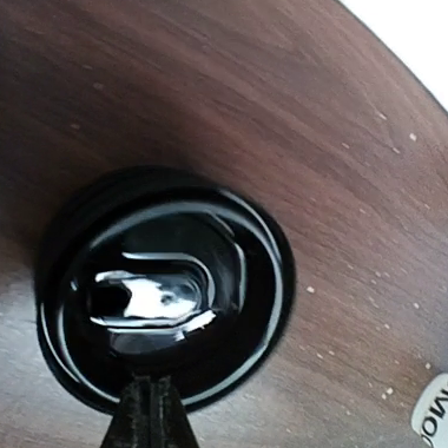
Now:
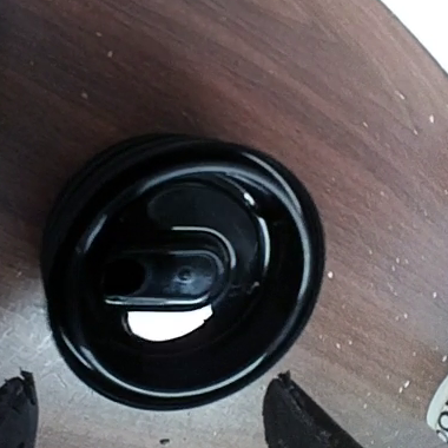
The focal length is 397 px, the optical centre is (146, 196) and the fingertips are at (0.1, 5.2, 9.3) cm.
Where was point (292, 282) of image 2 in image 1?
[266, 307]
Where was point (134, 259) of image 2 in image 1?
[119, 285]
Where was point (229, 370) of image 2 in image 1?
[210, 382]
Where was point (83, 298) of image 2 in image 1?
[71, 319]
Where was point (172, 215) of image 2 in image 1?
[155, 244]
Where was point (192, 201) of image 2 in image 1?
[174, 231]
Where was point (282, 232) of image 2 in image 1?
[255, 259]
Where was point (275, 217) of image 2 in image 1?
[250, 247]
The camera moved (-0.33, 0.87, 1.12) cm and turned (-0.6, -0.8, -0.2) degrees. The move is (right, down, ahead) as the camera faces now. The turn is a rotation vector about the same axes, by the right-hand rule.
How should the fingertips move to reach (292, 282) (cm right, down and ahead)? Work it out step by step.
Match in image 1: (266, 307)
Lens distortion: noticeable, but triangulation still works here
Without the rotation = (266, 307) rotated by (0.6, 0.8, 0.2) degrees = (271, 303)
Disparity in x = 271 - 292 = -21 px
Pixels from centre = 271 - 146 = 125 px
Depth = (focal length * move right - pixels from centre * move ahead) / disparity = (397 * (-0.33) - 125 * 1.12) / (-21) = (-131.01 - 140) / (-21) = -271.01 / (-21) = 12.9 cm
Right of the camera ≈ 5.1 cm
Down from the camera ≈ 3.0 cm
From the fingertips = (right, down, depth) - fingertips = (5.1, 3.0, 12.9) - (0.1, 5.2, 9.3) = (5.0, -2.2, 3.6) cm
Between the fingers? no
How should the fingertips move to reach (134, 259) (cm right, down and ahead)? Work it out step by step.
Match in image 1: (119, 285)
Lens distortion: small
Without the rotation = (119, 285) rotated by (0.6, 0.8, 0.2) degrees = (124, 280)
Disparity in y = 280 - 259 = 21 px
Pixels from centre = 280 - 196 = 84 px
Depth = (focal length * move down - pixels from centre * move ahead) / disparity = (397 * 0.87 - 84 * 1.12) / 21 = (345.39 - 94.08) / 21 = 251.31 / 21 = 12.0 cm
Right of the camera = (x - centre x) * depth / focal length = (134 - 146) * 12.0 / 397 = -0.4 cm
Down from the camera = (y - centre y) * depth / focal length = (259 - 196) * 12.0 / 397 = 1.9 cm
From the fingertips = (right, down, depth) - fingertips = (-0.4, 1.9, 12.0) - (0.1, 5.2, 9.3) = (-0.5, -3.3, 2.7) cm
Between the fingers? no
